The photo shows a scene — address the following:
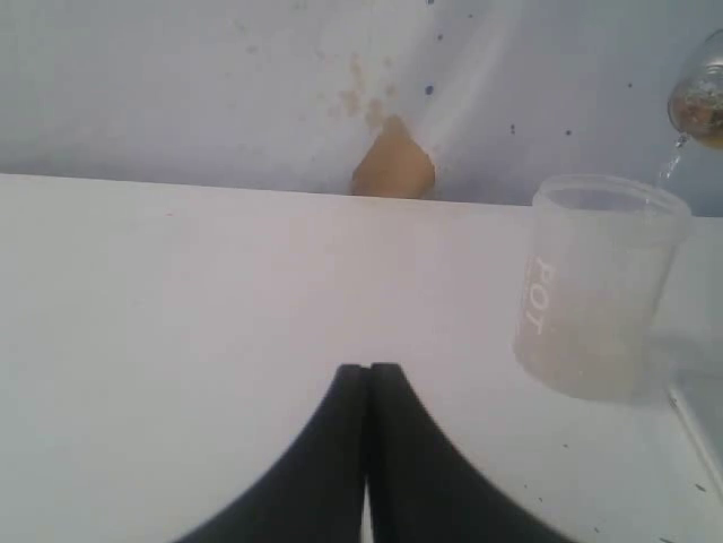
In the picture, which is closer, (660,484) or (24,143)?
(660,484)

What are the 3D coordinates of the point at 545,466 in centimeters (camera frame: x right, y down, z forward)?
(11.4, 13.5, 34.6)

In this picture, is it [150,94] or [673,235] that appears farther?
[150,94]

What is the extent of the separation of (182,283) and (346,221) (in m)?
0.198

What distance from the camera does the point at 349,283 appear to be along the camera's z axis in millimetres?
503

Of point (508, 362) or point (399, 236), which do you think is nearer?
point (508, 362)

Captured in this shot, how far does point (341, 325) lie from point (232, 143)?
1.082 ft

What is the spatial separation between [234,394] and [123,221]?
0.286 m

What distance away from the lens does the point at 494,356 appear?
0.427 metres

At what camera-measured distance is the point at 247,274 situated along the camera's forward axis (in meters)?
0.508

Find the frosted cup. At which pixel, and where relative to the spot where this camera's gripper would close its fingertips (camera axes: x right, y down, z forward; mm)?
[593, 299], offset (151, 3, 245)

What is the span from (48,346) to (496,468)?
326 millimetres

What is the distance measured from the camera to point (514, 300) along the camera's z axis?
0.498 meters

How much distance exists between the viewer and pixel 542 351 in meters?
0.401

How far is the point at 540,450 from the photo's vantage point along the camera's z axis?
1.165ft

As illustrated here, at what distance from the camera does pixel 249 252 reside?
1.778 ft

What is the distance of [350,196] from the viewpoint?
685 mm

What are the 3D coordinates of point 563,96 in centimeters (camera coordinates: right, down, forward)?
(22.9, -16.8, 63.1)
